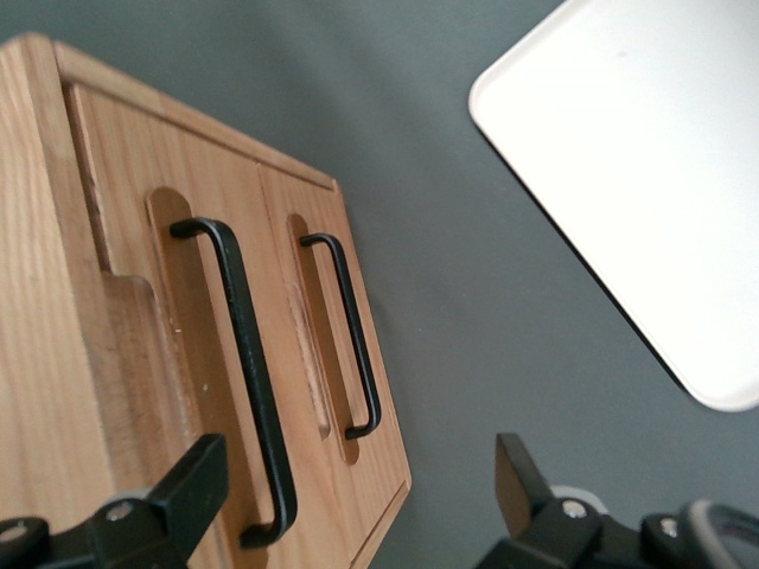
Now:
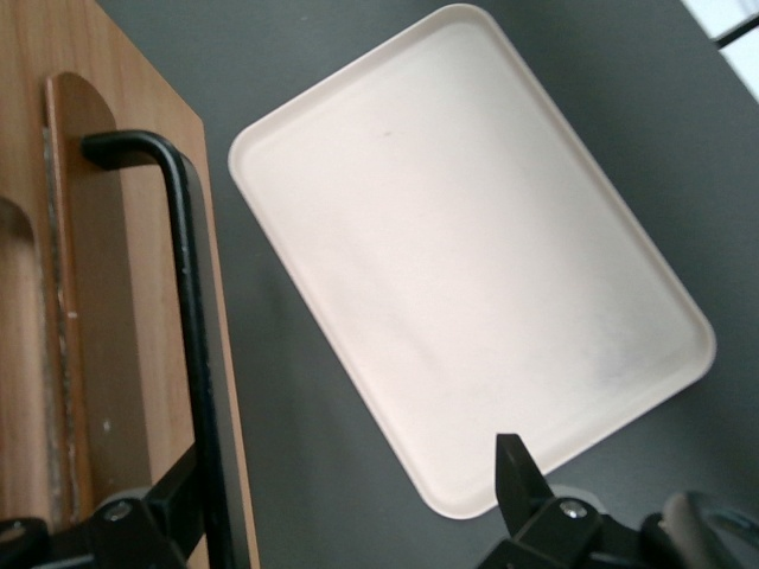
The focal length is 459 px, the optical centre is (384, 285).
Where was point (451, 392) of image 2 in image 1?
[704, 296]
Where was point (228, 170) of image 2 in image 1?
[469, 114]
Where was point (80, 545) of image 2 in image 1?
on the gripper
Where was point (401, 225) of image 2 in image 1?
[644, 144]
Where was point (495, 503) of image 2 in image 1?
[756, 395]
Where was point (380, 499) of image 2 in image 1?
[636, 393]
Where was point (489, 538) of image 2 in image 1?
[751, 427]
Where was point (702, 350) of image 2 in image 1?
out of view
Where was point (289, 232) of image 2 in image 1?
[533, 164]
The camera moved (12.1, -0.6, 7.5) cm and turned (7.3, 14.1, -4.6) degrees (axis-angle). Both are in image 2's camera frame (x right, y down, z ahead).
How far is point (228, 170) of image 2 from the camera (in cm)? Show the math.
Match in image 1: (469, 114)
Lens distortion: small
Corrected for the turn = (469, 114) rotated by (-7.3, -14.1, 4.6) degrees = (364, 183)
Shift in x = 364 - 228 = 136 px
Pixels from centre = 364 - 384 = -20 px
Depth = (focal length · move right - pixels from centre · move ahead) / shift = (459 · 12.1 - (-20) · 7.5) / 136 = (5553.9 - (-150)) / 136 = 5703.9 / 136 = 41.9 cm
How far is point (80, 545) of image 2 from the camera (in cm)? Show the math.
Match in image 1: it moves with the camera, so can't triangulate
Depth by eye ≈ 9.3 cm
